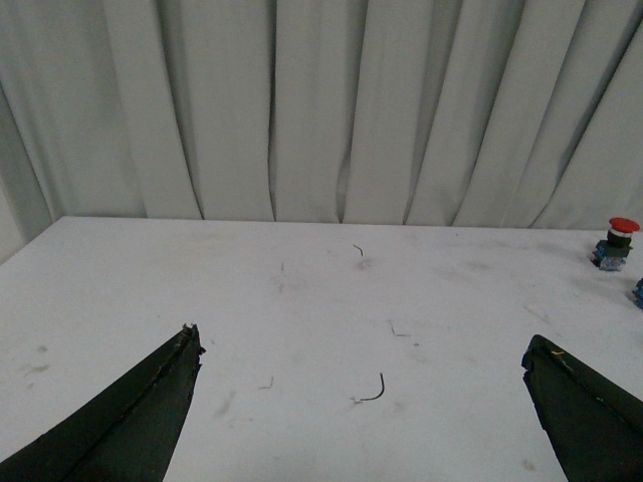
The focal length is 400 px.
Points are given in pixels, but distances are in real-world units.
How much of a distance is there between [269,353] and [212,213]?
32.4 centimetres

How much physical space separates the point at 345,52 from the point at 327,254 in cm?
28.1

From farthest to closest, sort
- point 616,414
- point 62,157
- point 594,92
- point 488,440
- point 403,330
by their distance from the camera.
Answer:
point 62,157, point 594,92, point 403,330, point 488,440, point 616,414

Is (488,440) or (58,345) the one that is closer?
(488,440)

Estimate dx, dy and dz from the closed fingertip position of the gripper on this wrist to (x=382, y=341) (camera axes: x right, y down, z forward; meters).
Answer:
(0.060, 0.087, 0.355)

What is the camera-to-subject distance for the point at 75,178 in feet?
2.101

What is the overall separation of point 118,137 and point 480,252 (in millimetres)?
587

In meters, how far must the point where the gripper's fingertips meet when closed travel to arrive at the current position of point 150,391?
0.049

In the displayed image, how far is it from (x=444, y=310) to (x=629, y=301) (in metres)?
0.265

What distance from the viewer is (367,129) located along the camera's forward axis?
57.9 centimetres

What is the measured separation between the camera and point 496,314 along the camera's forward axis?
50.5cm

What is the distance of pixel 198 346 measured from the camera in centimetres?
10.2

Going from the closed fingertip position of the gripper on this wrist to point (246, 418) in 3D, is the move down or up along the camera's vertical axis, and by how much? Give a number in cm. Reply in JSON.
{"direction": "down", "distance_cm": 13.6}

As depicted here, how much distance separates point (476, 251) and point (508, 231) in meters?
0.109

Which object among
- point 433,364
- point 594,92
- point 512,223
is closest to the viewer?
point 433,364

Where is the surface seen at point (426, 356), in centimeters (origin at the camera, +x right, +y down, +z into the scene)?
(11.5, 12.1, 44.0)

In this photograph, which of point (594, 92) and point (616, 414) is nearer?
point (616, 414)

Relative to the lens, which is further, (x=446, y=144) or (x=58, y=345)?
(x=446, y=144)

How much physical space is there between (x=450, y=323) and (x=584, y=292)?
219mm

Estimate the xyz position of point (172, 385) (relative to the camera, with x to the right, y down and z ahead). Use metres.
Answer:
(-0.032, 0.029, 0.084)

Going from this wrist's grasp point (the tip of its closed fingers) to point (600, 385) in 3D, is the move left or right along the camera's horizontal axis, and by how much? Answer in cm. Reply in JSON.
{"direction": "right", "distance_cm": 4.7}

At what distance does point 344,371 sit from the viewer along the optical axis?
1.372 ft

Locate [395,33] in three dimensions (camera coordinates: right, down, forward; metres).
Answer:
(0.093, -0.268, 0.501)

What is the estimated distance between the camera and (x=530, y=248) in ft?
2.135

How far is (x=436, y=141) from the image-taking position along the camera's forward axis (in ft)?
1.950

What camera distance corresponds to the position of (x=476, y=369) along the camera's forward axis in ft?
1.402

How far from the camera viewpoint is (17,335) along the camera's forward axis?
445 mm
